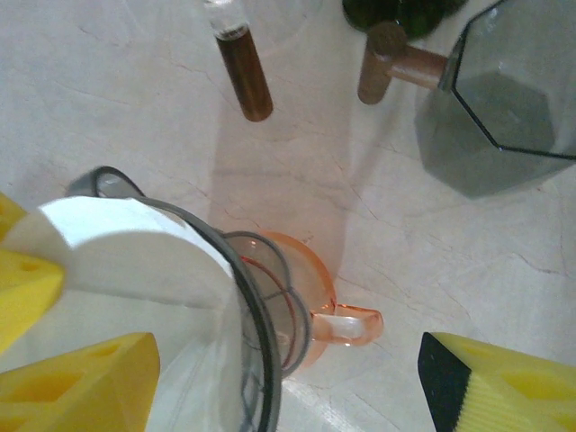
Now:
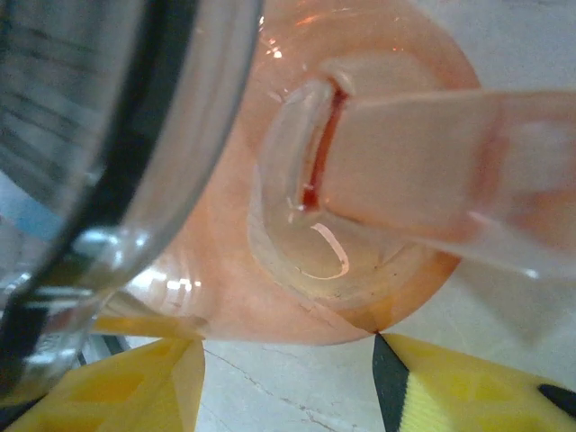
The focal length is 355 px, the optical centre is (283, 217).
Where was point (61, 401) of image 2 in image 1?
on the gripper
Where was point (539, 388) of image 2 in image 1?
on the gripper
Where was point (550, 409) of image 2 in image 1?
on the gripper
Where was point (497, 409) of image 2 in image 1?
on the gripper
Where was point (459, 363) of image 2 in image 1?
on the gripper
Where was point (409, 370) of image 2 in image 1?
on the gripper
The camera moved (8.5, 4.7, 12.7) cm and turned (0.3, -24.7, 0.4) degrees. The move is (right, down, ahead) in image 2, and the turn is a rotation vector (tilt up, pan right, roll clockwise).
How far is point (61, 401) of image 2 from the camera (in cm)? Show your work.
Match in image 1: it moves with the camera, so can't triangulate
Depth by eye ≈ 6.0 cm
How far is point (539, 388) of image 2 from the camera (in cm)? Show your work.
Match in image 1: it moves with the camera, so can't triangulate
Depth by eye ≈ 6.2 cm
